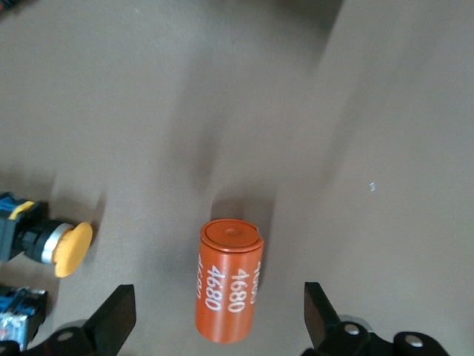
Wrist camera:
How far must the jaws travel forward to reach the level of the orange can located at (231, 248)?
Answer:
0.025 m
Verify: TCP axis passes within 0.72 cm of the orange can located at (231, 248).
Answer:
No
